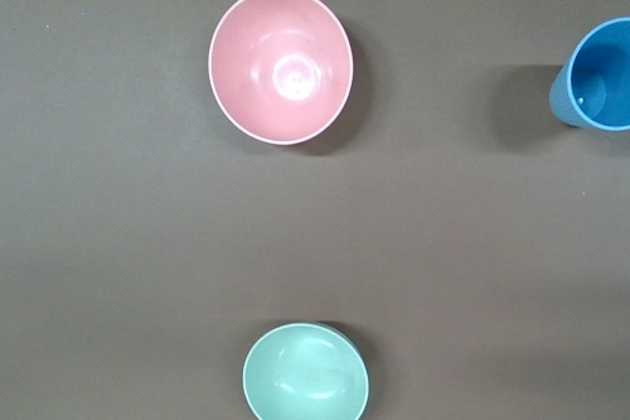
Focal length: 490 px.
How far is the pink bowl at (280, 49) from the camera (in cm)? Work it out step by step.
Physical span ≈ 13.5 cm
Edge pixels: (209, 66), (352, 66)
Apparent span = 352 - 209 = 143 px
Depth = focal length * physical span / apparent span = 490 * 13.5 / 143 = 46.3 cm
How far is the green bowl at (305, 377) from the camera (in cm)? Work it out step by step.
Physical span ≈ 13.5 cm
Edge pixels: (243, 382), (368, 382)
Apparent span = 368 - 243 = 125 px
Depth = focal length * physical span / apparent span = 490 * 13.5 / 125 = 52.9 cm
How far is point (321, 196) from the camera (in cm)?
52.3
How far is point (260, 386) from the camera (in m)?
0.536
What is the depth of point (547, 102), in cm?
48.5
